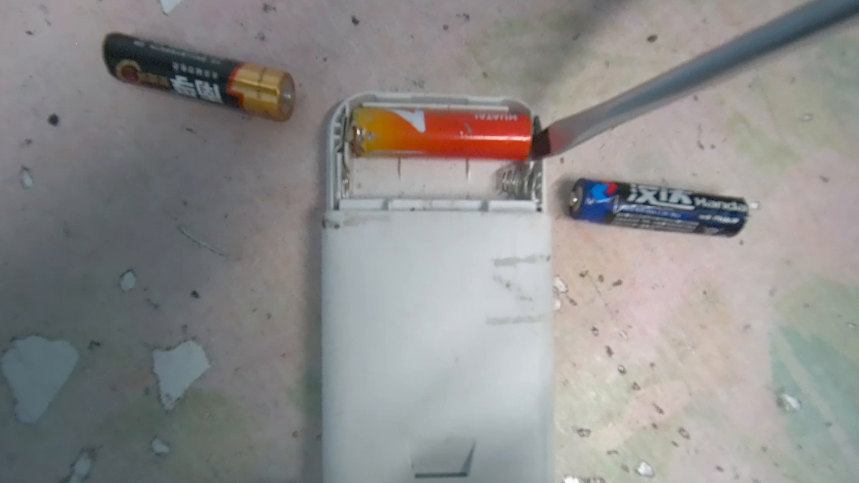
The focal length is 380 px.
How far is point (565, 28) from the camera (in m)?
0.103
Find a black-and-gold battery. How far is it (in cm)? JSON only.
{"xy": [198, 74], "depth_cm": 9.1}
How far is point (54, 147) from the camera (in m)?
0.098
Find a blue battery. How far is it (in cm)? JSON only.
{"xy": [662, 207], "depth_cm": 9.4}
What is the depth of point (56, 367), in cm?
9.7
